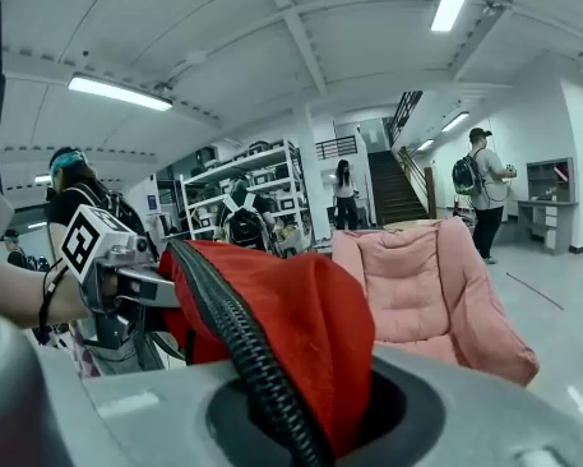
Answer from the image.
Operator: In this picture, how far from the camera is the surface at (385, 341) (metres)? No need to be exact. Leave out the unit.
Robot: 0.67
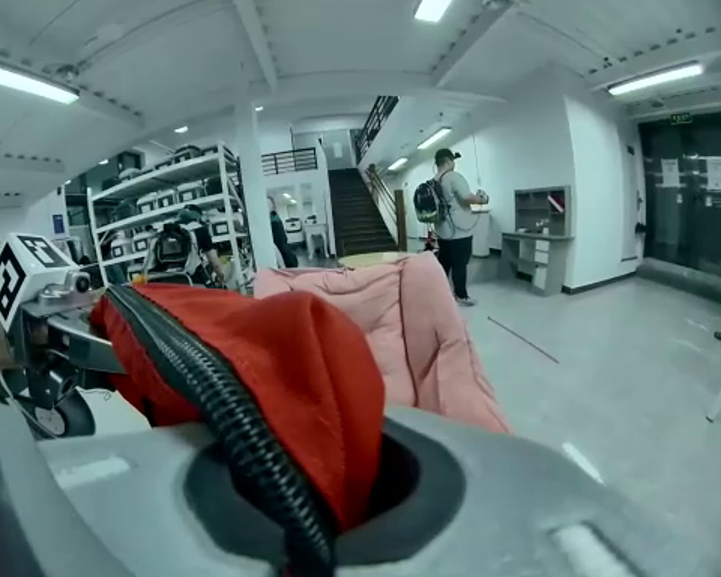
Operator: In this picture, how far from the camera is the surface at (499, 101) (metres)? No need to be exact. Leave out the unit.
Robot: 2.61
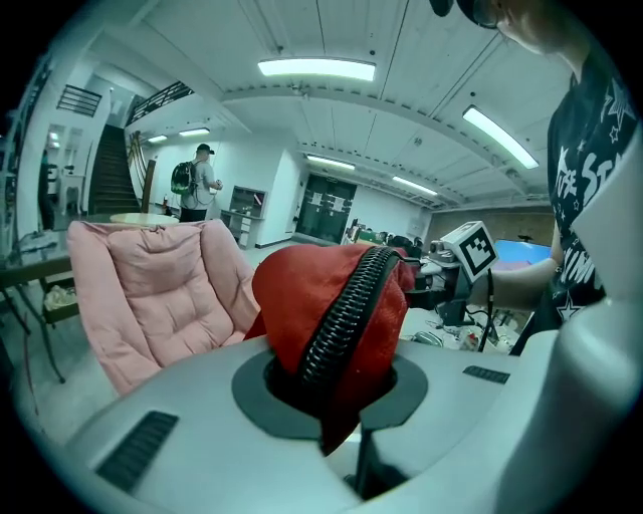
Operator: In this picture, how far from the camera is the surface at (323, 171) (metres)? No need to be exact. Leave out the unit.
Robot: 4.61
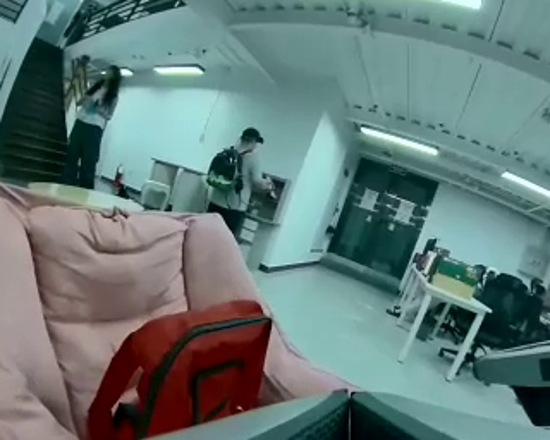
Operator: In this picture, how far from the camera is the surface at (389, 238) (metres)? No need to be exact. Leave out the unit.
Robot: 4.54
